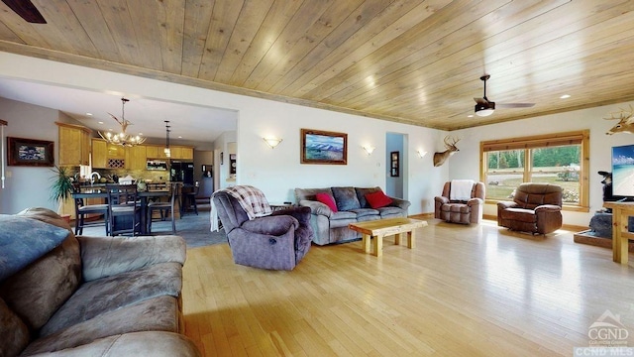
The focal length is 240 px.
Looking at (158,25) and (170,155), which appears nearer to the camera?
(158,25)

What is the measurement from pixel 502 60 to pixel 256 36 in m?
2.95

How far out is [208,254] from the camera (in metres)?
3.52

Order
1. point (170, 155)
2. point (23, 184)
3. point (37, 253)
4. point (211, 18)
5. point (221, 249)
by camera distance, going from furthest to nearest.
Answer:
point (170, 155) > point (23, 184) > point (221, 249) > point (211, 18) > point (37, 253)

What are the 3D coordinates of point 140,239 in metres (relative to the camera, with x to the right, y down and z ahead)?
(-1.30, 0.45, 1.78)

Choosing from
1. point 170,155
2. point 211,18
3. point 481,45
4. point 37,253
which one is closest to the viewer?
point 37,253

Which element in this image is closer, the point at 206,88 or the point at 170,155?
the point at 206,88

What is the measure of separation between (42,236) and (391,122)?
6.09 metres

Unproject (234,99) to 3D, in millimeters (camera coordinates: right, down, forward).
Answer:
(-1373, -1308, 4027)

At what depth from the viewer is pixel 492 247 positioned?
3.75 m

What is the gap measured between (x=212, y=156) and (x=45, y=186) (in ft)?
17.4

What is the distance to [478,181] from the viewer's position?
628 centimetres

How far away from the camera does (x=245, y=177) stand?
416 cm

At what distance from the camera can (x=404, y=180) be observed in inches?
257

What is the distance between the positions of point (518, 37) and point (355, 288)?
303 centimetres

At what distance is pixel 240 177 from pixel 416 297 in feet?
10.3

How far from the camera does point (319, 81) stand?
3754 millimetres

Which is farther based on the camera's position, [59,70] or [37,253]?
[59,70]

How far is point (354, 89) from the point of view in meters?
4.10

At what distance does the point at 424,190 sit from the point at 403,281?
4761 millimetres

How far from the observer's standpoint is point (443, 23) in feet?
7.38

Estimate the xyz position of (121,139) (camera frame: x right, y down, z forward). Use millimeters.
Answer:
(-4260, -852, 5281)

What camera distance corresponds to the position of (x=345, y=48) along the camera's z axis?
2.71 metres
